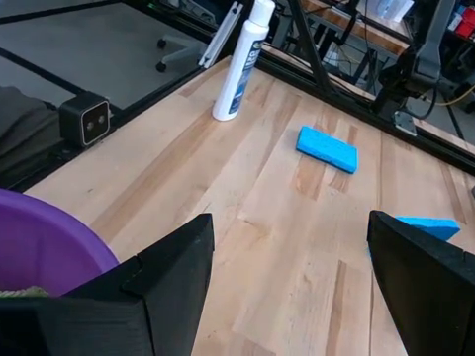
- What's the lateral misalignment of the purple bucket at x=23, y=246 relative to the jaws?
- 131 mm left
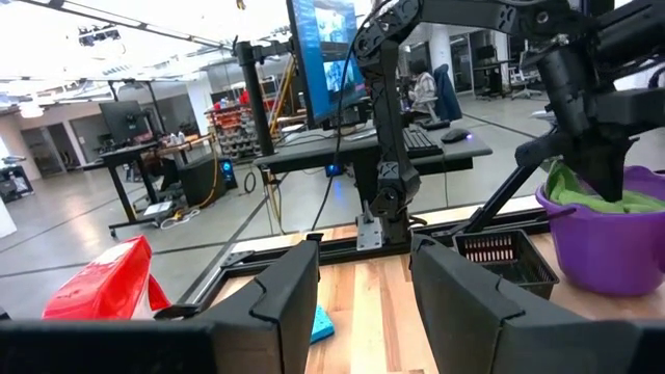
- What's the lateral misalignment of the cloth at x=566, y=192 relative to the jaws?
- 288 mm right
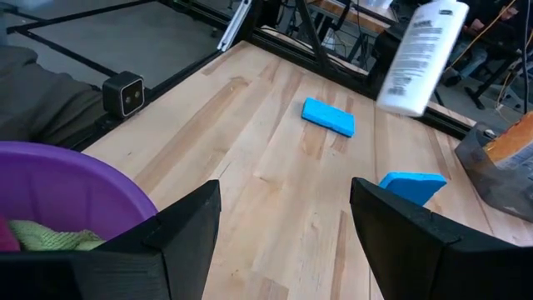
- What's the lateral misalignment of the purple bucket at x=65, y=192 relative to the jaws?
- 126 mm left
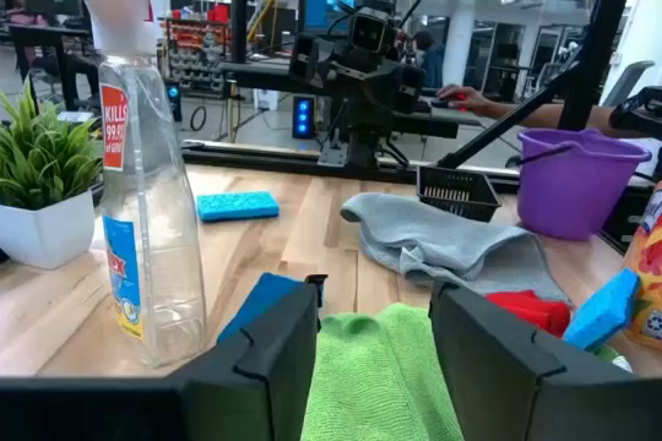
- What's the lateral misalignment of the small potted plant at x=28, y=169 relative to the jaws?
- 287 mm left
